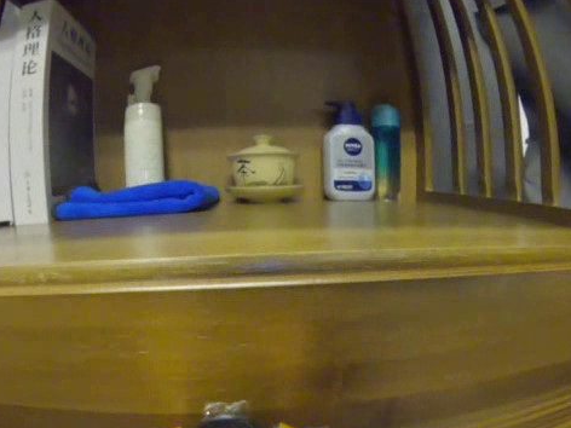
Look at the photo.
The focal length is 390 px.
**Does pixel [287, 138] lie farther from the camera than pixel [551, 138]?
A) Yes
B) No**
A

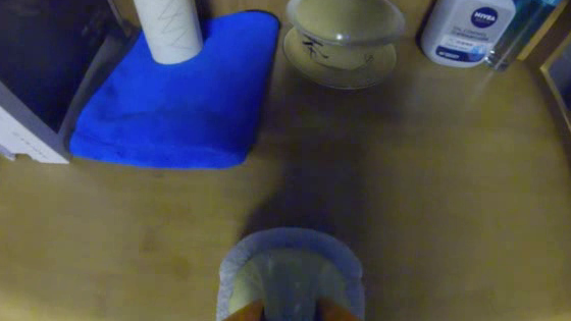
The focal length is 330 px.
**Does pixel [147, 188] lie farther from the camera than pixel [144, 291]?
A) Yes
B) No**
A

